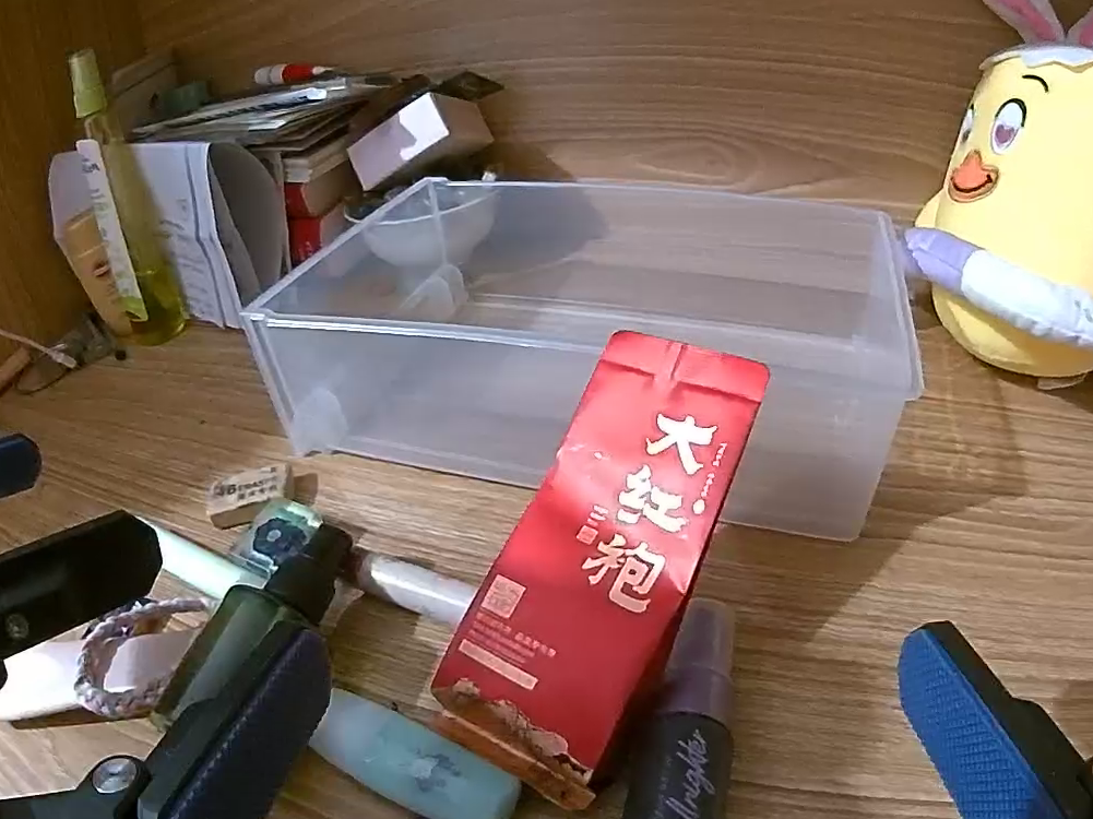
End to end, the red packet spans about 13.2 centimeters.
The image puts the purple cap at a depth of 18.6 centimeters.
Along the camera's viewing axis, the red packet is 17.6 centimeters out.
